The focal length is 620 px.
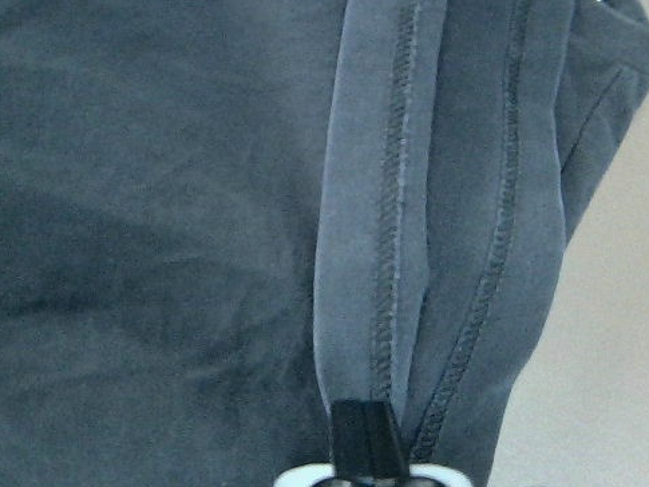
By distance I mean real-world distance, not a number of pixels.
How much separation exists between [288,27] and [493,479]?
0.162 m

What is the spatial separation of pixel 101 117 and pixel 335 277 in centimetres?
8.3

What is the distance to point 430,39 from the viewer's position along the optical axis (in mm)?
187

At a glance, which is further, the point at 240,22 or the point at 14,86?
the point at 240,22

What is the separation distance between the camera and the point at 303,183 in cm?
18.4

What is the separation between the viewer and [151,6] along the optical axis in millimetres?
191

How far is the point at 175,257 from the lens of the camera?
0.174m

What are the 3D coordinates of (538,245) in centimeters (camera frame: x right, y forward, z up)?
(6.1, 17.7, 0.0)

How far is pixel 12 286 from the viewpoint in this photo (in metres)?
0.164

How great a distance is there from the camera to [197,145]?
0.602 feet

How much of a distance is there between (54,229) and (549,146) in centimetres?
15.0

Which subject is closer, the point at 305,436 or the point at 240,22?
the point at 305,436

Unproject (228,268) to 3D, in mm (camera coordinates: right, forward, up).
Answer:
(-27, 175, -7)

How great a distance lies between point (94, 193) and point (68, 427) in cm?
6.2

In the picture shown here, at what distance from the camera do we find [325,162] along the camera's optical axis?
0.176 metres

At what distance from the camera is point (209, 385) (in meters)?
0.172

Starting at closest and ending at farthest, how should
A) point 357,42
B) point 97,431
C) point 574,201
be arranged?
point 97,431 < point 357,42 < point 574,201

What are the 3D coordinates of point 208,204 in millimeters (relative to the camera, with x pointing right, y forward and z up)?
(-34, 179, 11)

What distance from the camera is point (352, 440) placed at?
0.424 ft

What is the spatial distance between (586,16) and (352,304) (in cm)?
14.5

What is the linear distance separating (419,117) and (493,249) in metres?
0.044

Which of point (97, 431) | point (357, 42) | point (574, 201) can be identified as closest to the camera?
point (97, 431)

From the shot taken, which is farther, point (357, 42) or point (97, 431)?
point (357, 42)
